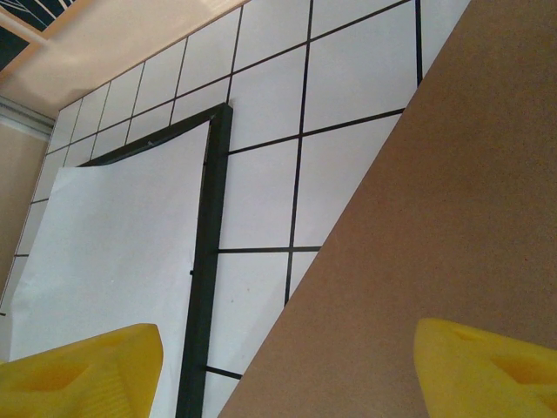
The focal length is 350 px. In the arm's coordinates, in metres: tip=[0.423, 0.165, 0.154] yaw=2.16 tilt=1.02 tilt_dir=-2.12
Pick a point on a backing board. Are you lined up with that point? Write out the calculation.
Backing board: pixel (452, 192)
Where the gripper would land, going straight down: (422, 350)
Gap right in the picture ~ 0.036 m
Gap up in the picture ~ 0.090 m
Picture right, in the arm's axes = (cos(yaw), sin(yaw)) = (cos(2.16), sin(2.16)) = (-0.556, 0.831)
Picture up, in the arm's axes = (-sin(yaw), cos(yaw)) = (-0.831, -0.556)
Move = gap right * picture right + gap up * picture up = 0.036 * (-0.556, 0.831) + 0.090 * (-0.831, -0.556) = (-0.095, -0.020) m
Goal = tip + move = (0.423, 0.165) + (-0.095, -0.020) = (0.328, 0.145) m
Distance to move = sqrt((-0.095)**2 + (-0.020)**2) = 0.097 m
Lined up (within 0.02 m)? 0.097 >= 0.02, so no
